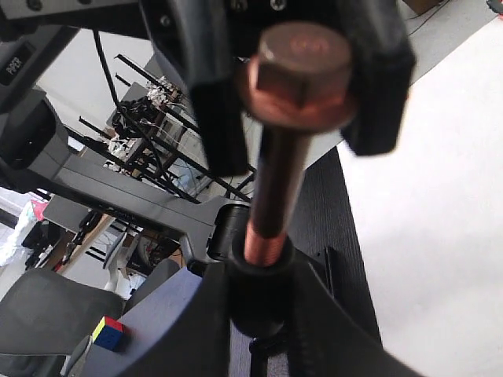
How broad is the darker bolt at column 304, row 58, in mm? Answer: 14
